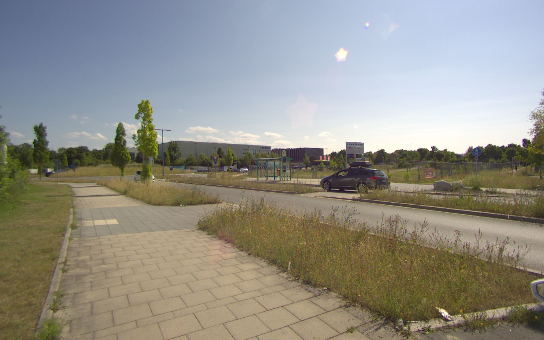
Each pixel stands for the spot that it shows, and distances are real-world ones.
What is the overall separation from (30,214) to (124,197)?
6.39 metres

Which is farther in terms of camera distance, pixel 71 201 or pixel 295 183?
pixel 295 183

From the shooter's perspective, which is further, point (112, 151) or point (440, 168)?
point (440, 168)

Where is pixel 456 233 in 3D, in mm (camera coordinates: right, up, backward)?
(4245, -1360, -6484)

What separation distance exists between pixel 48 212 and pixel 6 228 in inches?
110

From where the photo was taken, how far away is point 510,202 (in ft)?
28.3

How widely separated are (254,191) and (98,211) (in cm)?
881

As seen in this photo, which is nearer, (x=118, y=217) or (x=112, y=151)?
(x=118, y=217)

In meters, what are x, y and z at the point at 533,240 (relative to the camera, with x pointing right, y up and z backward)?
(5.29, -1.34, -5.69)

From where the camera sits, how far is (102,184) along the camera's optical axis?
26.5 meters

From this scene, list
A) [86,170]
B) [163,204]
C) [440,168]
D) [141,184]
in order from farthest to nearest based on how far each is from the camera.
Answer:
1. [86,170]
2. [440,168]
3. [141,184]
4. [163,204]

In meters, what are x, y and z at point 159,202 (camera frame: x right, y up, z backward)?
(-4.98, -1.26, -12.16)

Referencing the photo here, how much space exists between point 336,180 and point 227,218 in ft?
37.8

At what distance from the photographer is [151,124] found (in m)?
19.1

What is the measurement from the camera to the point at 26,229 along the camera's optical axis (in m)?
6.49

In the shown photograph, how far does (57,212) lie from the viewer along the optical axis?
878cm

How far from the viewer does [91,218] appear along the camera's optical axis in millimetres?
8475

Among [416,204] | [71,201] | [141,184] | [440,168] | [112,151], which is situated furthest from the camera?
[440,168]

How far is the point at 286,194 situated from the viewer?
1501 cm

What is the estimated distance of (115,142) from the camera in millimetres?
27370

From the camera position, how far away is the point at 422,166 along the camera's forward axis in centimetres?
2569

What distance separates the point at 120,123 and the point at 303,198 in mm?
22974

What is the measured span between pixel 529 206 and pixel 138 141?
63.8 feet
